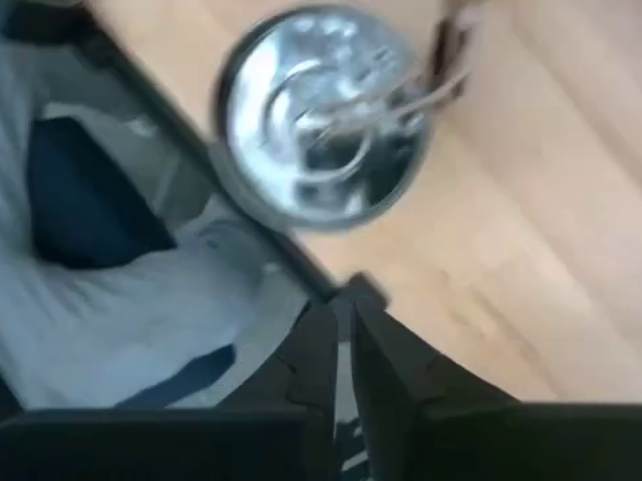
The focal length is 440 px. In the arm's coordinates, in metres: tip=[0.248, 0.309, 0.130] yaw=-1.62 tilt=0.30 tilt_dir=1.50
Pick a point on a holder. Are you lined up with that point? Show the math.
Holder: pixel (327, 114)
Spot straight below the gripper: (398, 193)
Offset right in the picture ≈ -0.017 m
Offset up in the picture ≈ 0.045 m
Picture right, in the arm's axes = (cos(yaw), sin(yaw)) = (cos(-1.62), sin(-1.62)) = (-0.049, -0.999)
Picture up, in the arm's axes = (-sin(yaw), cos(yaw)) = (0.999, -0.049)
Move = offset right × picture right + offset up × picture up = -0.017 × (-0.049, -0.999) + 0.045 × (0.999, -0.049) = (0.046, 0.015) m
New position = tip + move = (0.248, 0.309) + (0.046, 0.015) = (0.294, 0.324) m
Length of the move = √(0.046² + 0.015²) = 0.048 m
Lined up (within 0.02 m)? 0.048 ≥ 0.02, so no
